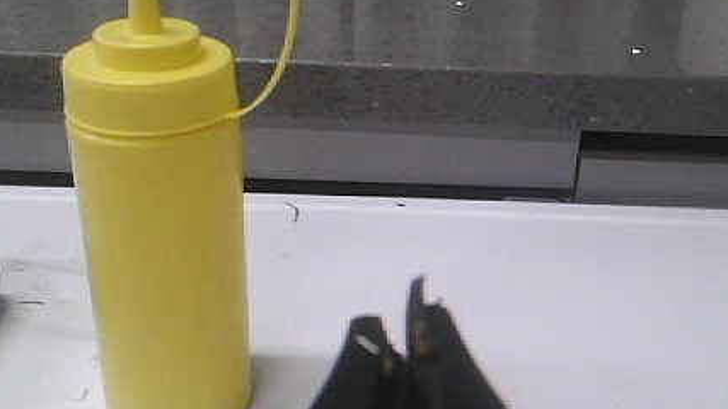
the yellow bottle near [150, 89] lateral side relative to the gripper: Left
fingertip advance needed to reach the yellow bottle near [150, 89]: 17.7cm
